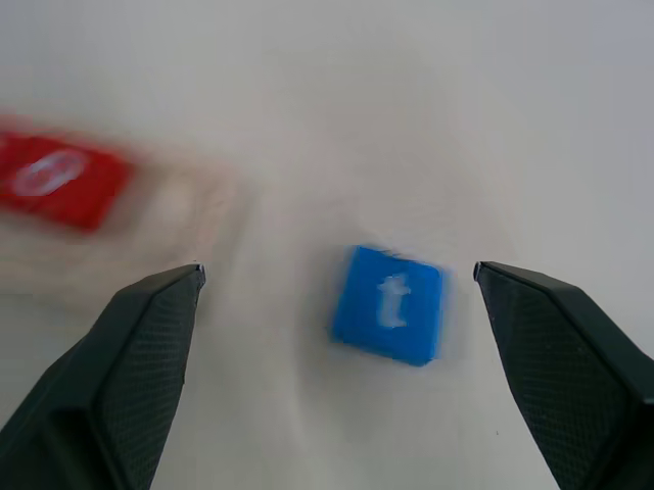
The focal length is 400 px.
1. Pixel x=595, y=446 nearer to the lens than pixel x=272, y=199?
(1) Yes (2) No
(1)
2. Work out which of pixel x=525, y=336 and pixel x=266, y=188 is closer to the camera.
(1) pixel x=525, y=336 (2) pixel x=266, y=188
(1)
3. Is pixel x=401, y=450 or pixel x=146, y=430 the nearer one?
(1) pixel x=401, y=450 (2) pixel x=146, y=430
(2)
